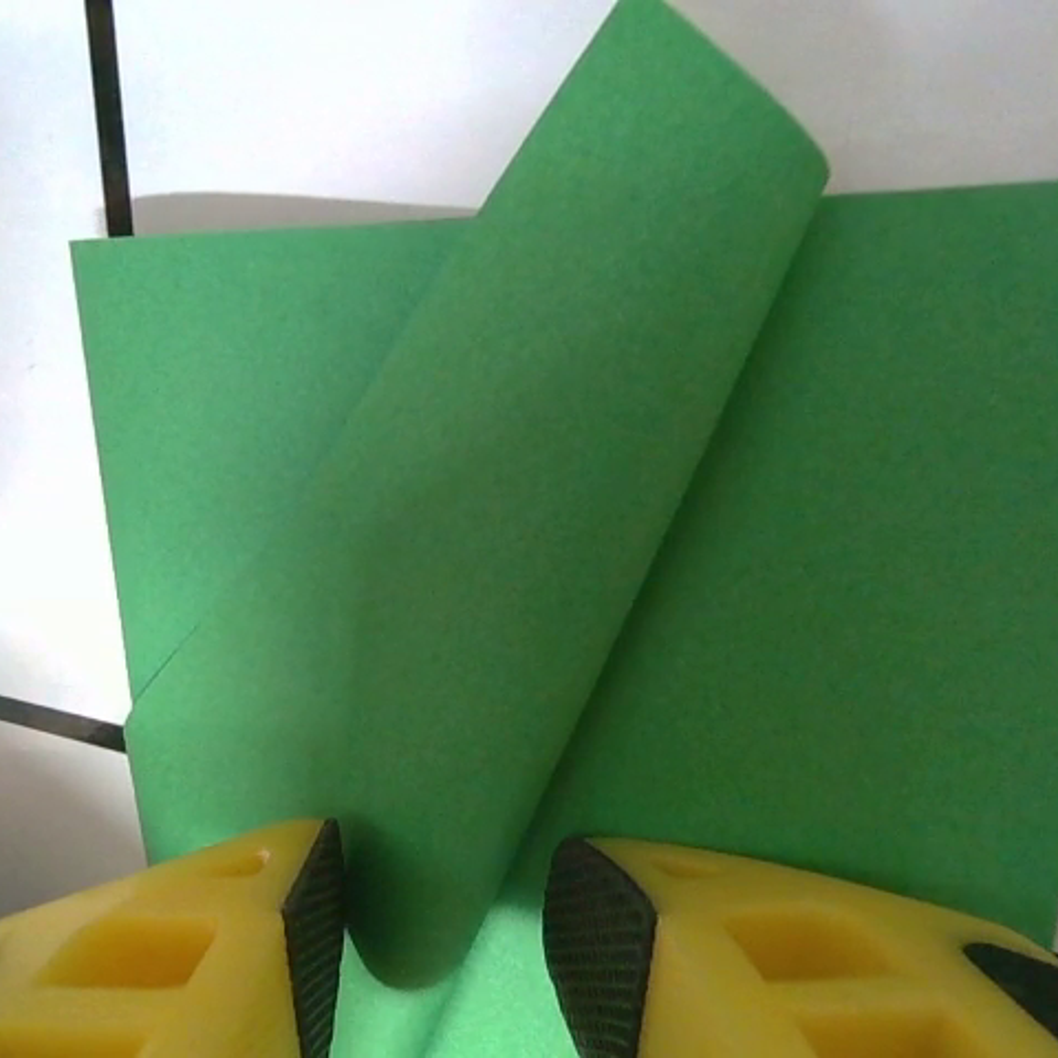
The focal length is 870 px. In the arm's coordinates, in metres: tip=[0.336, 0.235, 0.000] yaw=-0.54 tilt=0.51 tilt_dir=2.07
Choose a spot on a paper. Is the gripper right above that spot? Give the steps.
Paper: pixel (541, 508)
Spot straight below the gripper: (470, 859)
Error right in the picture ≈ 0.011 m
Error up in the picture ≈ 0.040 m
Picture right, in the arm's axes = (cos(yaw), sin(yaw)) = (cos(-0.54), sin(-0.54)) = (0.858, -0.514)
Picture up, in the arm's axes = (-sin(yaw), cos(yaw)) = (0.514, 0.858)
Move = error right × picture right + error up × picture up = 0.011 × (0.858, -0.514) + 0.040 × (0.514, 0.858) = (0.030, 0.029) m
Target = tip + move = (0.336, 0.235) + (0.030, 0.029) = (0.366, 0.264) m
Distance to move = √(0.030² + 0.029²) = 0.042 m
Lined up (within 0.02 m)? 0.042 ≥ 0.02, so no
